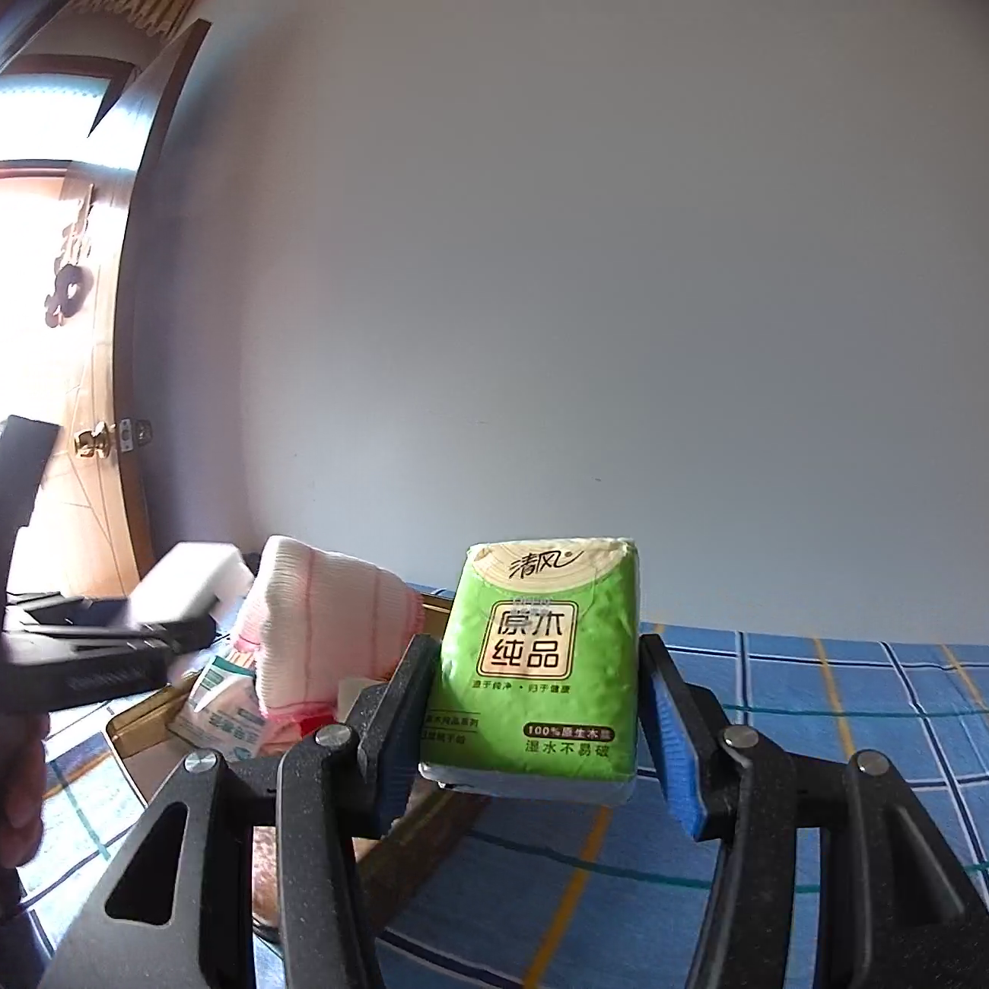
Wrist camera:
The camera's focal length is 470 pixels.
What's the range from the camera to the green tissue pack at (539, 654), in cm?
10.3 cm or so.

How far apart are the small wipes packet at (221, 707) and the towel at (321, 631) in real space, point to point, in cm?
Close to 9.7 cm.

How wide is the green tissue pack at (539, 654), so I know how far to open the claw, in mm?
Probably around 45 mm.

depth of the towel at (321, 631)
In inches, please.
It's roughly 9.0 in from the lens.

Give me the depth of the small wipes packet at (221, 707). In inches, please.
I'd say 8.9 in.

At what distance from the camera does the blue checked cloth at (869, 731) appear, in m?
Roughly 0.236 m.

